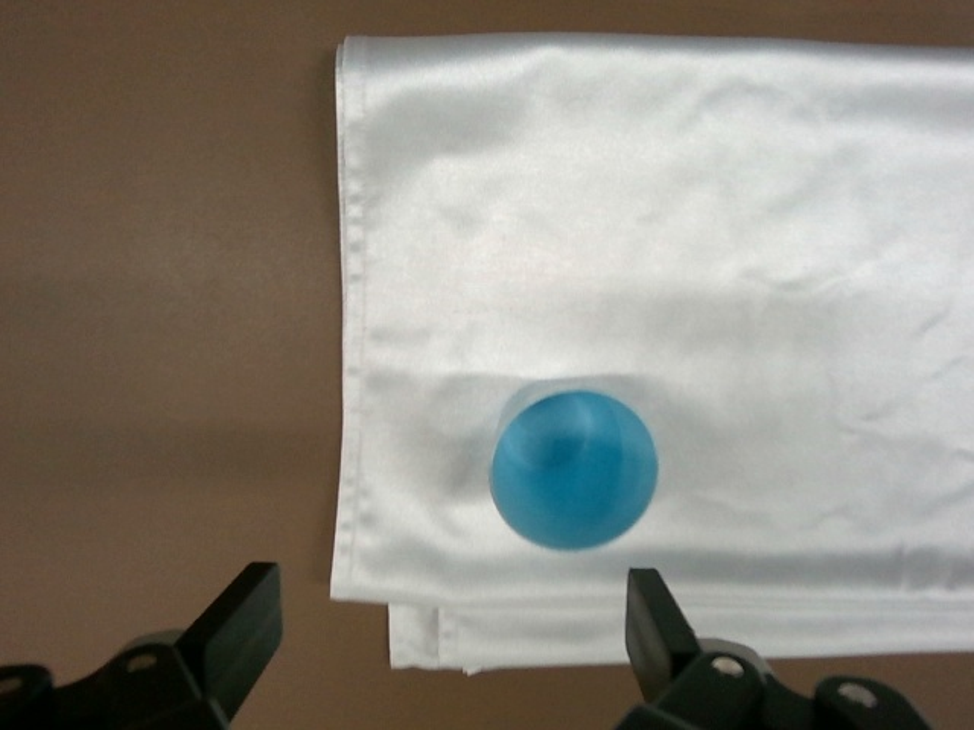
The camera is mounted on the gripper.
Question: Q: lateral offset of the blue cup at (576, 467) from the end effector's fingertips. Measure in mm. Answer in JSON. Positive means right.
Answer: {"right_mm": 56}

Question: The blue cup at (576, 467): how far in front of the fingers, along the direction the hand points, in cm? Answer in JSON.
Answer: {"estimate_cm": 15.9}

